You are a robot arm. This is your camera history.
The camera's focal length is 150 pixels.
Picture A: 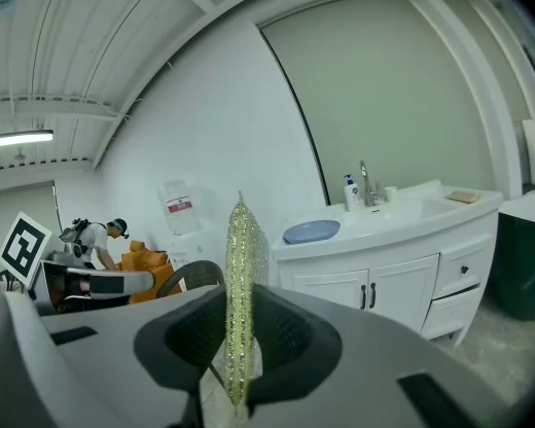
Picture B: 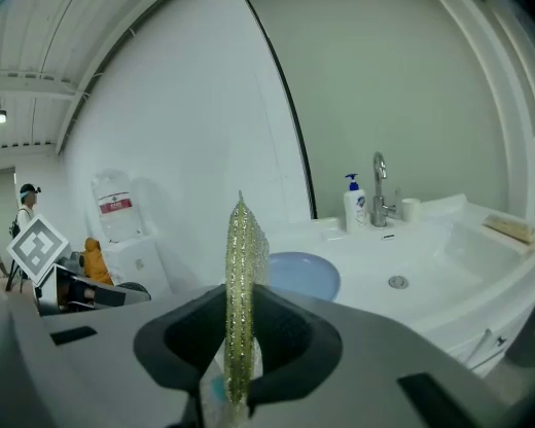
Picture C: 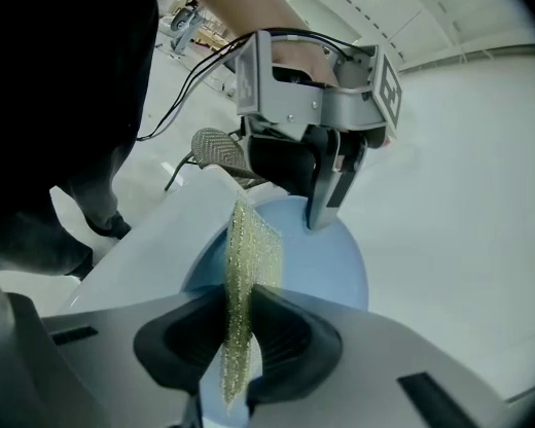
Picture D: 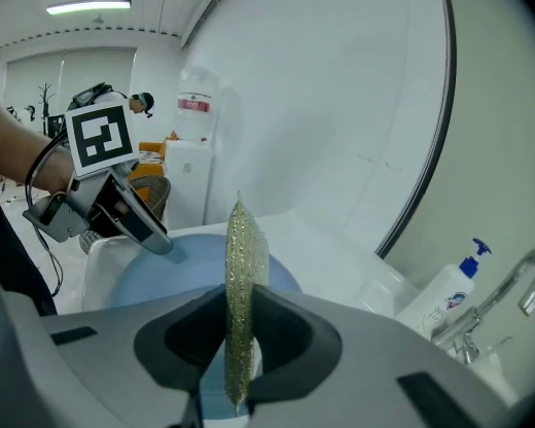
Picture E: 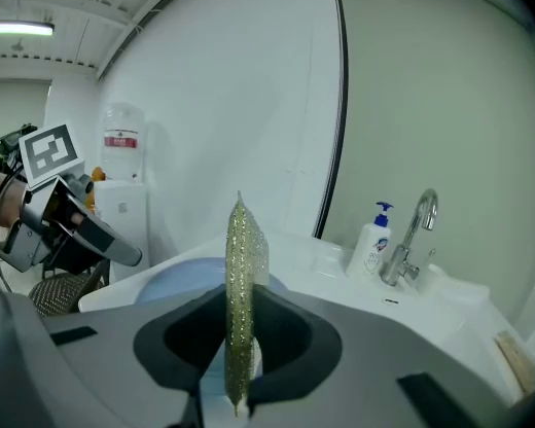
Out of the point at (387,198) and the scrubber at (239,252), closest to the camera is the scrubber at (239,252).
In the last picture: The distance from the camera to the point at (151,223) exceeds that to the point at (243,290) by 78.1 cm.
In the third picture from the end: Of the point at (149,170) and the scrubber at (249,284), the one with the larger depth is the point at (149,170).
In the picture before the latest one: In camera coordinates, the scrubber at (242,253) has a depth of 9.6 cm.
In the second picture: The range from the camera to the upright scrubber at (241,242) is 9.7 cm.
